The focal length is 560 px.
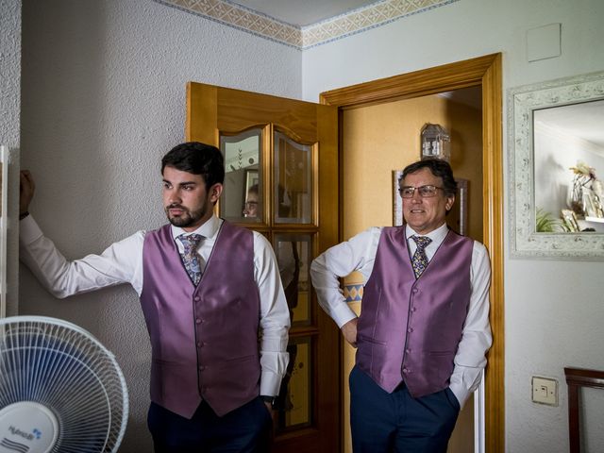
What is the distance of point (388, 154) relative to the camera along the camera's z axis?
3.50 m

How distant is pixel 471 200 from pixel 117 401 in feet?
10.9

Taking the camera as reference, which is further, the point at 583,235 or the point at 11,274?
the point at 583,235

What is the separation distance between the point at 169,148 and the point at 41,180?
1.83ft

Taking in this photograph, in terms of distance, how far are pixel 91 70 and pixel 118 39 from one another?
18 centimetres

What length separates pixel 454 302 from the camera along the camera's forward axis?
2.09 meters

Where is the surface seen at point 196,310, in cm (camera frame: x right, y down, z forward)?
(-34, 27, 182)

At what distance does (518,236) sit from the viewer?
7.08 feet

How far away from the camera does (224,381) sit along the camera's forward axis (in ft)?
6.09

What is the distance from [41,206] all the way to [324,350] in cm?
146

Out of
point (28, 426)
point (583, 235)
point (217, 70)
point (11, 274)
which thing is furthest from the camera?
point (217, 70)

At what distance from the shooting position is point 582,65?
2.03 meters

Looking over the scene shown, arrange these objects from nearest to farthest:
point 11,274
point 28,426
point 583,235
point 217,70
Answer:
point 28,426 → point 11,274 → point 583,235 → point 217,70

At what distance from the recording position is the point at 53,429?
1240 millimetres

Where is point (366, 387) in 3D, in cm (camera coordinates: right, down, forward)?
(25, 62, 216)

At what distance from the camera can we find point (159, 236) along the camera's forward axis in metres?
1.93

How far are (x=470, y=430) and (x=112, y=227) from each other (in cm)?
273

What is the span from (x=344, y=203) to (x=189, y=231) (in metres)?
1.44

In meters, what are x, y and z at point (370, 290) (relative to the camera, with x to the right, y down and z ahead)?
(0.27, 0.26, 2.24)

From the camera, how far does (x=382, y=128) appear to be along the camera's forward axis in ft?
11.4

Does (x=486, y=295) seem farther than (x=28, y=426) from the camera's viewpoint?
Yes

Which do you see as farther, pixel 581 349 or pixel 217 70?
pixel 217 70

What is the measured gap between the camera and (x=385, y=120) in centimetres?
350
